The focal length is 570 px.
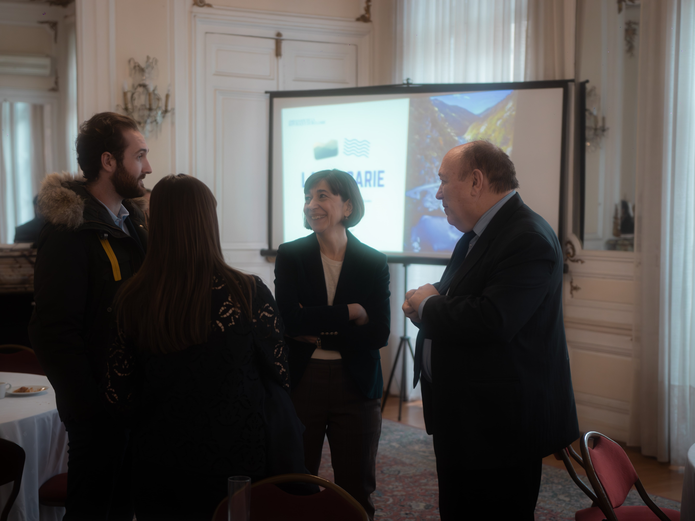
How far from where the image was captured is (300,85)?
523cm

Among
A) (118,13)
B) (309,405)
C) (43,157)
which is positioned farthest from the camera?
(43,157)

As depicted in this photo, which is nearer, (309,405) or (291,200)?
(309,405)

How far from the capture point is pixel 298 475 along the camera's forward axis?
4.52 ft

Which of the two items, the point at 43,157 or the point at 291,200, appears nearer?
the point at 291,200

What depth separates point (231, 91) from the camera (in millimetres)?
5047

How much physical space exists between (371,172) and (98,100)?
7.65 ft

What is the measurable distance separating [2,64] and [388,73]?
182 inches

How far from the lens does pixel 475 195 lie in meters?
1.73

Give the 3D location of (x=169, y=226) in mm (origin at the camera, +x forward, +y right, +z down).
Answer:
(1396, -440, -84)

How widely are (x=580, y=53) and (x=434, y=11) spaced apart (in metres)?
1.41

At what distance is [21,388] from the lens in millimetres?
2343

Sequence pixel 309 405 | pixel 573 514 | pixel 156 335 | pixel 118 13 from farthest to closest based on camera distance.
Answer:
pixel 118 13
pixel 573 514
pixel 309 405
pixel 156 335

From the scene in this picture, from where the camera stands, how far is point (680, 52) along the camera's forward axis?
3405 mm

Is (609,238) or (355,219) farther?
(609,238)

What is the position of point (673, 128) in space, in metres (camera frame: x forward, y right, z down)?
(3.43, 1.93, -0.78)

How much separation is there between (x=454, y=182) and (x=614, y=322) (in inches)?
105

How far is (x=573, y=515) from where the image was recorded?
2804 millimetres

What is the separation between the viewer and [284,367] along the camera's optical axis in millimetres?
1518

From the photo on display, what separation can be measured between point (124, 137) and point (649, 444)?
3.47 m

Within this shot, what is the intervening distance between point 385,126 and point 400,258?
107cm

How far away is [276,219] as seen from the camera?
196 inches

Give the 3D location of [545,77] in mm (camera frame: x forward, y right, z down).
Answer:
(4125, 1420, -1312)
